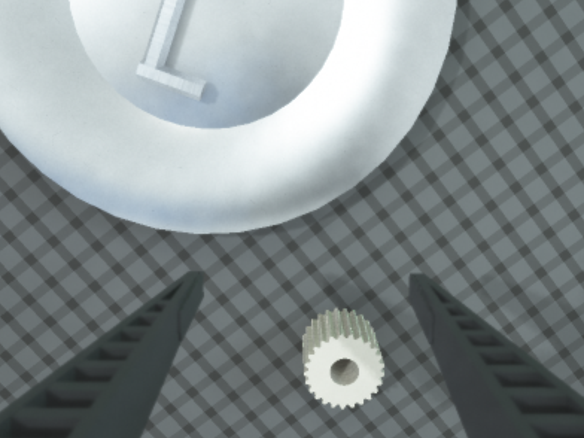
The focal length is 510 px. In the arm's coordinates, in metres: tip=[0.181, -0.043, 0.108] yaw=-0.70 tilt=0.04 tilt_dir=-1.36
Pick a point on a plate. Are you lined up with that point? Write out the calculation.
Plate: at (262, 14)
Going straight down, the gripper lands at: (301, 217)
Offset right in the image ≈ -0.015 m
Offset up in the image ≈ 0.083 m
Image right, in the arm's axes = (cos(yaw), sin(yaw)) = (cos(-0.70), sin(-0.70)) = (0.765, -0.644)
Image up, in the arm's axes = (-sin(yaw), cos(yaw)) = (0.644, 0.765)
Move = offset right × image right + offset up × image up = -0.015 × (0.765, -0.644) + 0.083 × (0.644, 0.765) = (0.042, 0.073) m
Goal = tip + move = (0.181, -0.043) + (0.042, 0.073) = (0.223, 0.030) m
Distance to move = √(0.042² + 0.073²) = 0.084 m
Lined up (within 0.02 m)? 0.084 ≥ 0.02, so no
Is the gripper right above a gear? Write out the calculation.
Gear: at (341, 343)
Going straight down, the gripper lands at: (301, 217)
Offset right in the image ≈ 0.016 m
Offset up in the image ≈ -0.044 m
Image right, in the arm's axes = (cos(yaw), sin(yaw)) = (cos(-0.70), sin(-0.70)) = (0.765, -0.644)
Image up, in the arm's axes = (-sin(yaw), cos(yaw)) = (0.644, 0.765)
Move = offset right × image right + offset up × image up = 0.016 × (0.765, -0.644) + (-0.044) × (0.644, 0.765) = (-0.016, -0.044) m
Goal = tip + move = (0.181, -0.043) + (-0.016, -0.044) = (0.165, -0.087) m
Distance to move = √((-0.016)² + (-0.044)²) = 0.047 m
Lined up (within 0.02 m)? 0.047 ≥ 0.02, so no
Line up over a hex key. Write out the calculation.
Hex key: at (172, 14)
Going straight down, the gripper lands at: (301, 217)
Offset right in the image ≈ -0.048 m
Offset up in the image ≈ 0.082 m
Image right, in the arm's axes = (cos(yaw), sin(yaw)) = (cos(-0.70), sin(-0.70)) = (0.765, -0.644)
Image up, in the arm's axes = (-sin(yaw), cos(yaw)) = (0.644, 0.765)
Move = offset right × image right + offset up × image up = -0.048 × (0.765, -0.644) + 0.082 × (0.644, 0.765) = (0.016, 0.094) m
Goal = tip + move = (0.181, -0.043) + (0.016, 0.094) = (0.197, 0.051) m
Distance to move = √(0.016² + 0.094²) = 0.095 m
Lined up already (within 0.02 m)? 0.095 ≥ 0.02, so no
